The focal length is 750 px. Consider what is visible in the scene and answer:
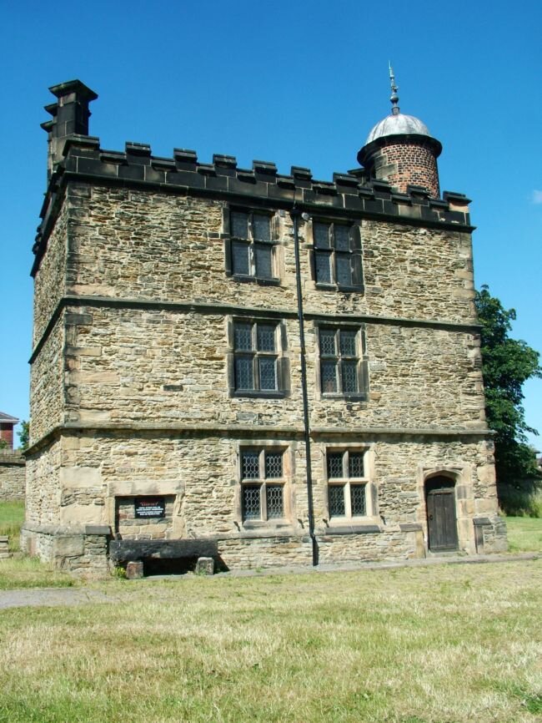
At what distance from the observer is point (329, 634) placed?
25.4ft

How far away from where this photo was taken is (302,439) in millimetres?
16625

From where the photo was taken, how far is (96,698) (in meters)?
5.55

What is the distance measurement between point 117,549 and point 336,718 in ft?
31.4

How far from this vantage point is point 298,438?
54.4ft

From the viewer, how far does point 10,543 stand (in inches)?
775

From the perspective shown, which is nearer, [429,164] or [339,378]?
[339,378]

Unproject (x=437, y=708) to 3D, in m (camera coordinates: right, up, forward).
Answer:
(1.18, -2.45, 5.34)

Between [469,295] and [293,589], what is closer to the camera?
[293,589]

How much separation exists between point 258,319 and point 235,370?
1278mm

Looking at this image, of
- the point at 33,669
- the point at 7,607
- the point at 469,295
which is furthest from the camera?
the point at 469,295

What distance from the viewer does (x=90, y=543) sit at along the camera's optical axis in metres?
14.2

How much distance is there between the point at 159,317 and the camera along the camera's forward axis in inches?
627

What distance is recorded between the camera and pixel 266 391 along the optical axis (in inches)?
653

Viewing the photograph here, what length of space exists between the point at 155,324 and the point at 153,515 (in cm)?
394

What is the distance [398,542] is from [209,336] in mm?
6228

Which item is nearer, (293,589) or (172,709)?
(172,709)

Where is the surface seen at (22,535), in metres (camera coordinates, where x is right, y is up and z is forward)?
(-6.31, -4.41, 19.09)

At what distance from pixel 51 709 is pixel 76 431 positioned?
9699 millimetres

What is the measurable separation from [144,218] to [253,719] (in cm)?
1267

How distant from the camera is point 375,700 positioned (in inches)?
217

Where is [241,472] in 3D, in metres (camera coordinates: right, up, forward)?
(-0.63, -2.35, 16.05)

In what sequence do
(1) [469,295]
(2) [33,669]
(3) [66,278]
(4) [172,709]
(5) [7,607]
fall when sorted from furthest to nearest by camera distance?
(1) [469,295] → (3) [66,278] → (5) [7,607] → (2) [33,669] → (4) [172,709]
